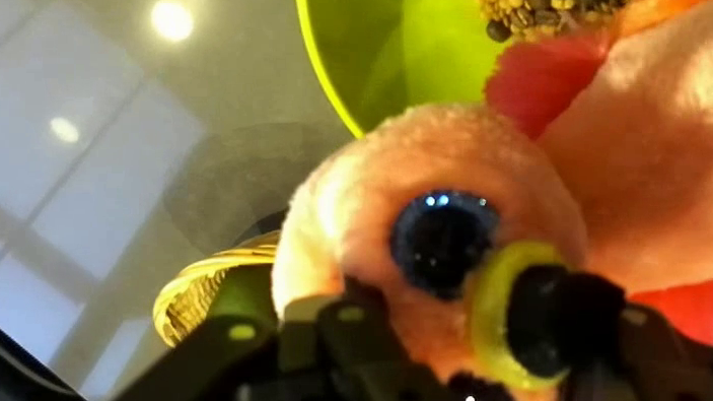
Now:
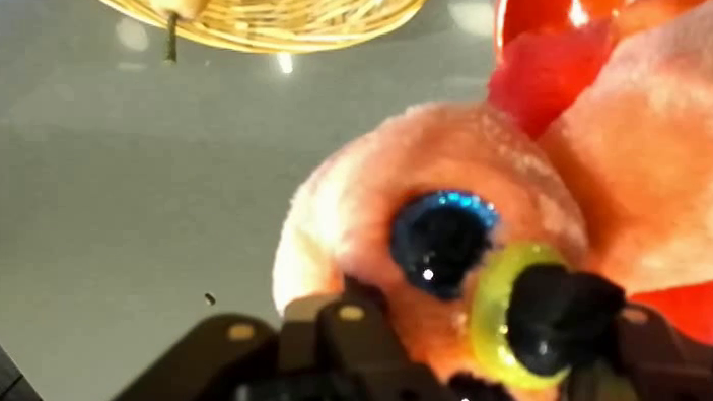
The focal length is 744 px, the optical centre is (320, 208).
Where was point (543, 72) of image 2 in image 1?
moved
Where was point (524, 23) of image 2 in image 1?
hidden
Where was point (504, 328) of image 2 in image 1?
moved
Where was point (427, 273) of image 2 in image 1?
moved
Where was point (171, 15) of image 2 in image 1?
out of view
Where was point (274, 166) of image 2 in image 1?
out of view
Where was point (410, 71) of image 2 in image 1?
hidden
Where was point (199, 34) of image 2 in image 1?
out of view
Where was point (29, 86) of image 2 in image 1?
out of view
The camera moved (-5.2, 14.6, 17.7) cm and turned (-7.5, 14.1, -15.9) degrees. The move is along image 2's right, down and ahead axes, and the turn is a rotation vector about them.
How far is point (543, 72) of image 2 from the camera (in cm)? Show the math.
Same point in image 1: it moved, so can't triangulate
Depth by eye ≈ 18.6 cm
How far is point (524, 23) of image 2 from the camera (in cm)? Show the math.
Same point in image 1: hidden, so can't triangulate
Depth by eye ≈ 27.7 cm
